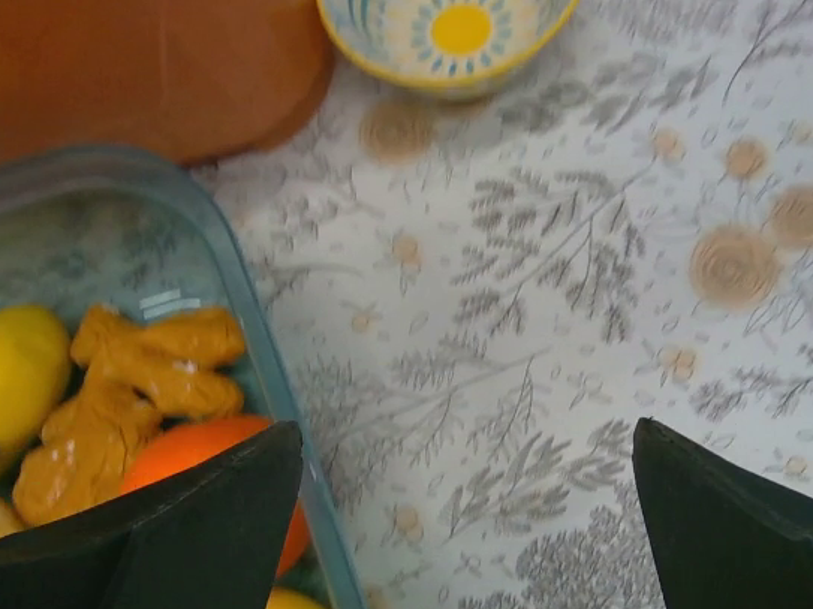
Which way must you shift to be aligned with the orange-green fruit located at (187, 443): left or right? Format: JSON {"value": "left"}
How big is the sideways gap from the hand to the pale yellow fruit located at (30, 338), and which way? I need it in centimetres. Format: JSON Count left as positive. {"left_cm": 20.1}
With 7.5 centimeters more along my pointing direction, would I still be short of the orange-green fruit located at (187, 443)? Format: JSON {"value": false}
